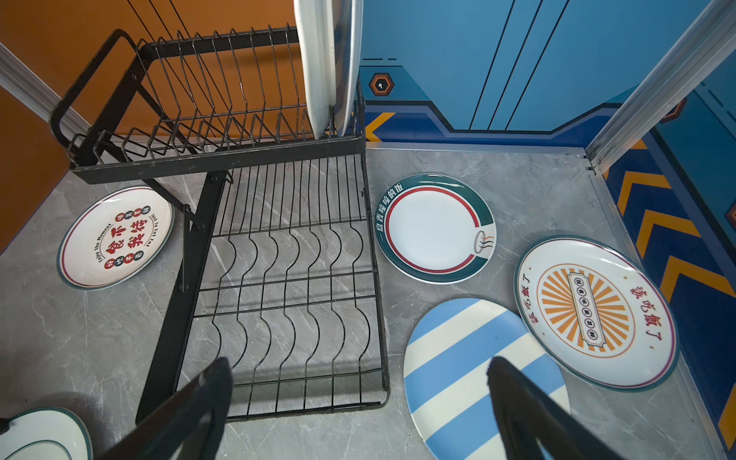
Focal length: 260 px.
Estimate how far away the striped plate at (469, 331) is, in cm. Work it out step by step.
Actual span ≈ 19.4 cm
Edge pixels: (414, 423), (532, 336)
Span in pixels = sqrt((532 - 414)^2 + (423 - 336)^2) = 147 px
Depth = focal length * actual span / span in pixels = 260 * 19.4 / 147 = 34.3 cm
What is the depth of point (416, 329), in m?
0.370
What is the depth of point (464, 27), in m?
0.399
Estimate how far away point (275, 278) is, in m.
0.429
